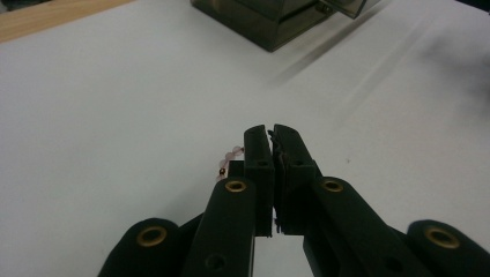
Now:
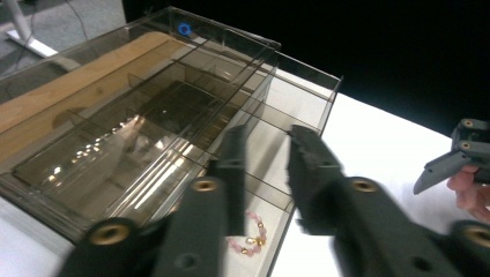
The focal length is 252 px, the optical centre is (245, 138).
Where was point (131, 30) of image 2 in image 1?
out of view
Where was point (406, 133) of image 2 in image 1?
out of view
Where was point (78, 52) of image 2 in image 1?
out of view
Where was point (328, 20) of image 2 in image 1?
out of view
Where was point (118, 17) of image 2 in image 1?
out of view
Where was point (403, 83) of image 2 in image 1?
out of view
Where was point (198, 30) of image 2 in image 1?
out of view
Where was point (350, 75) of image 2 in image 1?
out of view
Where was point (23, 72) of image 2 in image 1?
out of view
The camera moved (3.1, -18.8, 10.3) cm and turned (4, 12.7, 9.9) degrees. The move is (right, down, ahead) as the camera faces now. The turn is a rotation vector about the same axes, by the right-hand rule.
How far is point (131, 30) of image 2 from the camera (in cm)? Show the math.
In image 1: out of view, so can't triangulate
Depth ≈ 23.1 cm
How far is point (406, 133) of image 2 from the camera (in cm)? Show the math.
In image 1: out of view, so can't triangulate
Depth ≈ 35.6 cm
